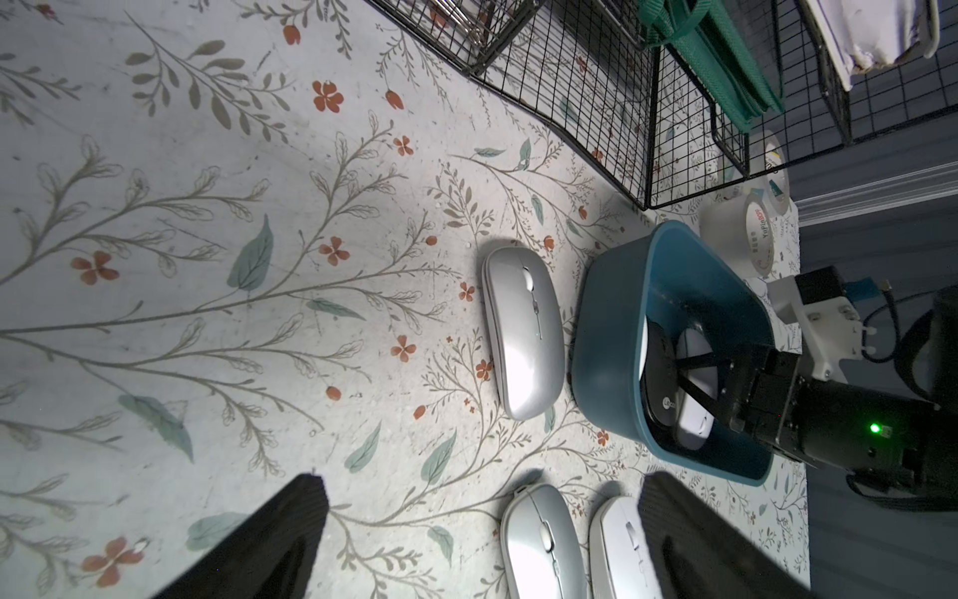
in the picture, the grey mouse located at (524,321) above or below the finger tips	above
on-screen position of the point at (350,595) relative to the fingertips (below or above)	below
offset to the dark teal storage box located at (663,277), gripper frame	right by 17.9 cm, down by 4.0 cm, forward by 23.4 cm
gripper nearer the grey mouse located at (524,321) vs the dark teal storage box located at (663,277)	grey mouse
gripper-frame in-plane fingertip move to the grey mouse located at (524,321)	right by 3.0 cm, down by 2.1 cm
